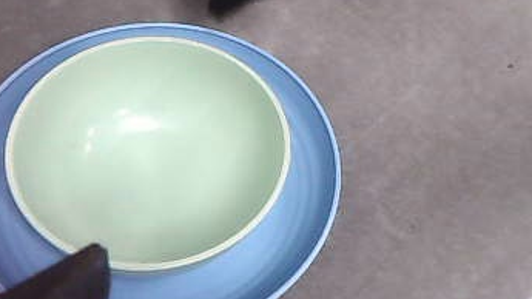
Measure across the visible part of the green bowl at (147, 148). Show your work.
Physical size ≈ 12.8 cm
Edge pixels: (5, 154), (289, 154)
Size in pixels = 289 - 5 = 284 px
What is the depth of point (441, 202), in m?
0.438
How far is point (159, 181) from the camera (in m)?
0.365
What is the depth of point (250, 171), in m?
0.356
